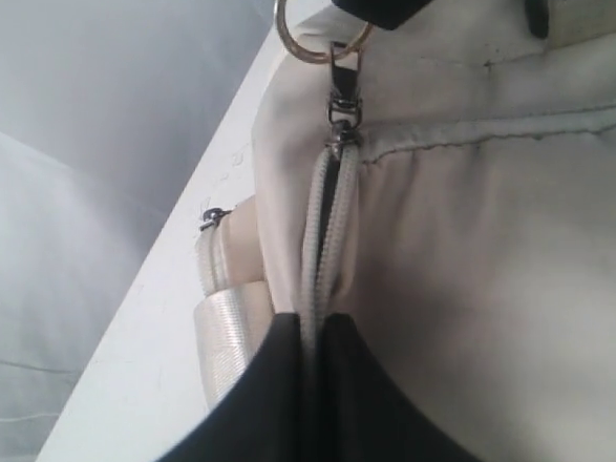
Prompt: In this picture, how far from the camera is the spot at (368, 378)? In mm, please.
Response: Around 88 mm.

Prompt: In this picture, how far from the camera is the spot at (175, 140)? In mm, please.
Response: Around 520 mm.

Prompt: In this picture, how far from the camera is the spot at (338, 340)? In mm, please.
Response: Around 101 mm.

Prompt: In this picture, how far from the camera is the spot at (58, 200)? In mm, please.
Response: Around 438 mm.

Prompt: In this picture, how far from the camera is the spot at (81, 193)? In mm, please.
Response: Around 454 mm.

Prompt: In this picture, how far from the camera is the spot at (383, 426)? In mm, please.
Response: Around 74 mm.

